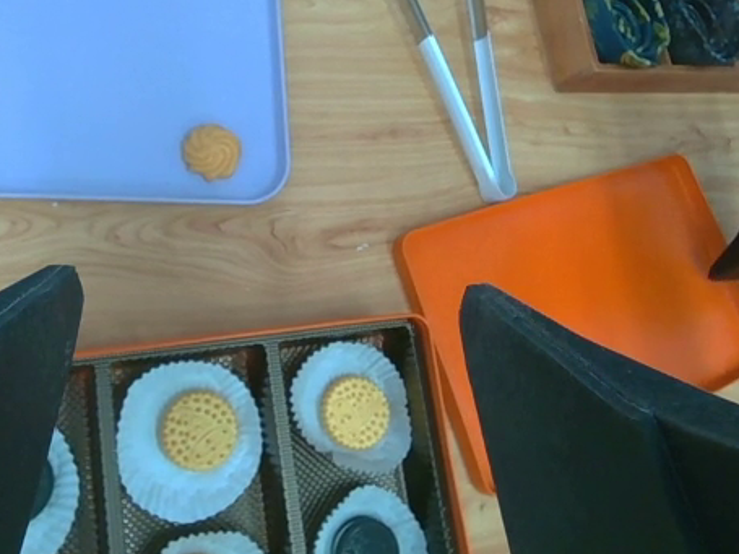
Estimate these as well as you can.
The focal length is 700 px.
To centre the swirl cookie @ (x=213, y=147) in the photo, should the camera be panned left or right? left
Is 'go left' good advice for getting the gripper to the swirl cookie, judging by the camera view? yes
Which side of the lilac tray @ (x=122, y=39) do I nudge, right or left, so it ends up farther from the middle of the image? right
